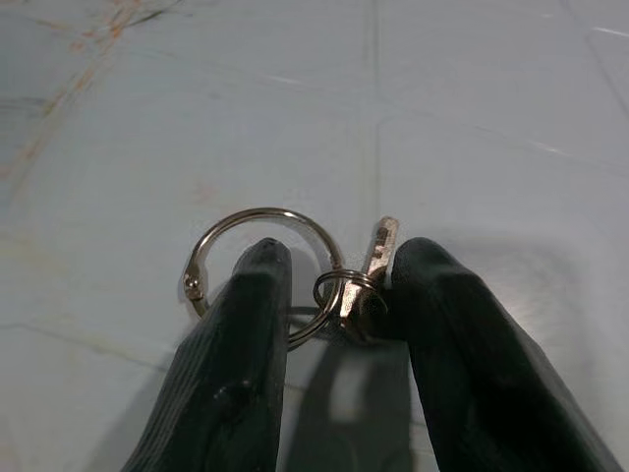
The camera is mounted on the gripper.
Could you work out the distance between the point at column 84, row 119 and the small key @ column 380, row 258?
Roughly 0.112 m

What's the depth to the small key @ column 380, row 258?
Roughly 0.116 m

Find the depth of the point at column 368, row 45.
Roughly 0.181 m

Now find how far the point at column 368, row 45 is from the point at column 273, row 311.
Roughly 0.150 m

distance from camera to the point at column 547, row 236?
Roughly 0.128 m

